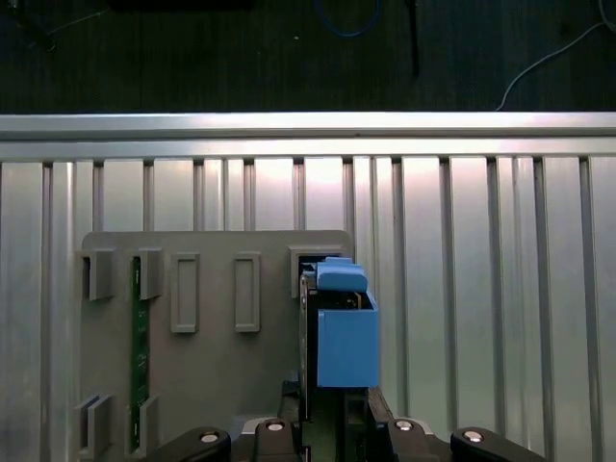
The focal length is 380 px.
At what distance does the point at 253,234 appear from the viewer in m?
0.293

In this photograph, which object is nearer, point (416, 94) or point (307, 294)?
point (307, 294)

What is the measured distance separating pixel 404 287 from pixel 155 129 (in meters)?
0.236

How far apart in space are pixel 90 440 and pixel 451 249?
0.303m

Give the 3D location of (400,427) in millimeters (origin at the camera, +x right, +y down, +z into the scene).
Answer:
(26, 53, 105)

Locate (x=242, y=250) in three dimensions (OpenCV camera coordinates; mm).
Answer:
(-51, 11, 290)

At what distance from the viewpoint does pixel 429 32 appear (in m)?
1.167

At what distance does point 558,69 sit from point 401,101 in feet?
1.709

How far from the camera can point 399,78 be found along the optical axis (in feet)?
3.782

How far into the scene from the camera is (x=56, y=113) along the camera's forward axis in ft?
3.650

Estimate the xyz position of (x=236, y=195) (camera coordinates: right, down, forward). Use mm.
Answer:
(-57, -32, 302)

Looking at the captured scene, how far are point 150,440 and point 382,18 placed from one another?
1251 millimetres

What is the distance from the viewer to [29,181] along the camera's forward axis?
0.969ft

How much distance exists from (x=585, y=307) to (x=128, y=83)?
1218mm

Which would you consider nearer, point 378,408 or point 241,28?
point 378,408

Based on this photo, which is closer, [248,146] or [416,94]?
[248,146]

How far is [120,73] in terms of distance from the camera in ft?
3.658

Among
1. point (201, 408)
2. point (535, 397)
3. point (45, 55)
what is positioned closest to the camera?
point (201, 408)

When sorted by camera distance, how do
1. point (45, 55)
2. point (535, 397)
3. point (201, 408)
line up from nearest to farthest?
1. point (201, 408)
2. point (535, 397)
3. point (45, 55)

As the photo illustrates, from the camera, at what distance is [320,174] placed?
306 mm

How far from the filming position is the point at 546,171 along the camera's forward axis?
0.315 meters

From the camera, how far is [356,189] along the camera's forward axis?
0.307 metres

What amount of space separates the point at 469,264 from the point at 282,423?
0.247m
